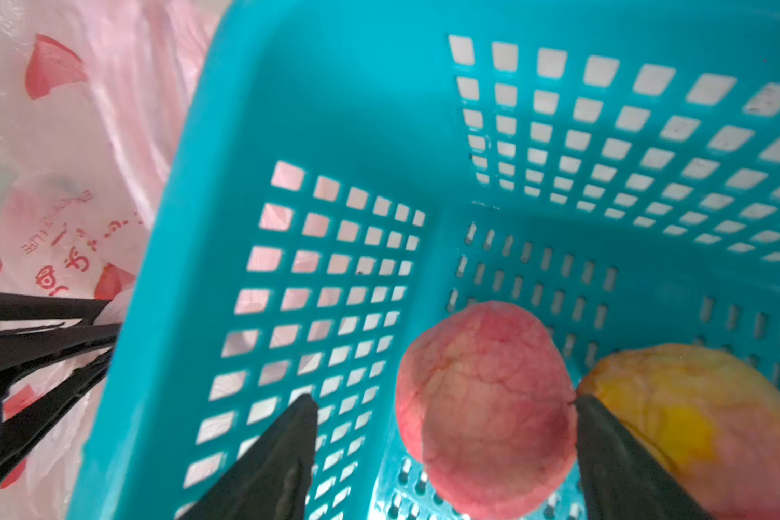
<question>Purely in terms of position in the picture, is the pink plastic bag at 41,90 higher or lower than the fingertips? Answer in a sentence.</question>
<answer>The pink plastic bag at 41,90 is higher in the picture.</answer>
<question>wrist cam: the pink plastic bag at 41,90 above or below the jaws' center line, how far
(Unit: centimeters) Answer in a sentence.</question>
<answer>Nudge it 5.2 cm up.</answer>
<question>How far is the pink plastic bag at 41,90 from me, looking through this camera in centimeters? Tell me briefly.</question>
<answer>Around 25.1 cm.</answer>
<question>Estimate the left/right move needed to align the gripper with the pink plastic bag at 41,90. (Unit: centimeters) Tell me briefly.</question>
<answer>29.1 cm left, roughly.</answer>
